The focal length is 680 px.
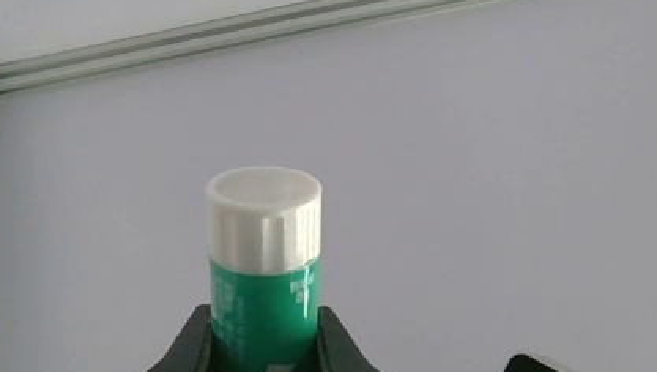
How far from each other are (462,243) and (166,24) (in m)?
0.429

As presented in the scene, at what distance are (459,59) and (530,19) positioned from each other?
95 millimetres

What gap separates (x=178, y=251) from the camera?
77.6 centimetres

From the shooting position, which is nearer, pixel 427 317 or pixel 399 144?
pixel 427 317

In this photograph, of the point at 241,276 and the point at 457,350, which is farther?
the point at 457,350

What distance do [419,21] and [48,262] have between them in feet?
1.734

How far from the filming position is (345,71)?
820mm

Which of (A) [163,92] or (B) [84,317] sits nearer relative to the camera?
(B) [84,317]

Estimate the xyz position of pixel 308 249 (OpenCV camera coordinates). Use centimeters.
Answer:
(-0.4, 1.1, 11.2)

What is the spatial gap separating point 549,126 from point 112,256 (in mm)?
523

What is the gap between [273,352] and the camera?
0.115 metres

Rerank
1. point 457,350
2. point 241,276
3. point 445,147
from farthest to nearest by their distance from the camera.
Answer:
point 445,147 > point 457,350 > point 241,276

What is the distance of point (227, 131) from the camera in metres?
0.810

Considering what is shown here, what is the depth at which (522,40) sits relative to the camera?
32.08 inches

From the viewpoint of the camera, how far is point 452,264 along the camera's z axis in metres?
0.754

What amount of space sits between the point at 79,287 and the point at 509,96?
21.47 inches

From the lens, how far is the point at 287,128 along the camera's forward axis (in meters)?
0.807

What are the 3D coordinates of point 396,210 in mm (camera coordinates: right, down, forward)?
(75, 28, 774)

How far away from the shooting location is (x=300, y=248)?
0.110m

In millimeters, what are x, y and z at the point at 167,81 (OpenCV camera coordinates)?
(-199, -128, 831)

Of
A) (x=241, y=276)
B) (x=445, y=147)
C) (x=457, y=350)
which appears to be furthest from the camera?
(x=445, y=147)

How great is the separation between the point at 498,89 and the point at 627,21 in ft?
0.548

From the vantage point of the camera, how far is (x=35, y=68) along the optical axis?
0.822m
